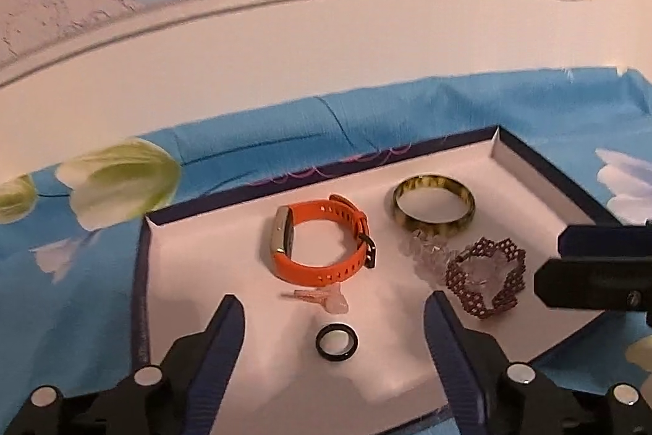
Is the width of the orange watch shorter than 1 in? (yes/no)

No

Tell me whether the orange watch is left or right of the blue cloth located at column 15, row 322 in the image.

Right

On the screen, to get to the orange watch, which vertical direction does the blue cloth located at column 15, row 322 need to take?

Up

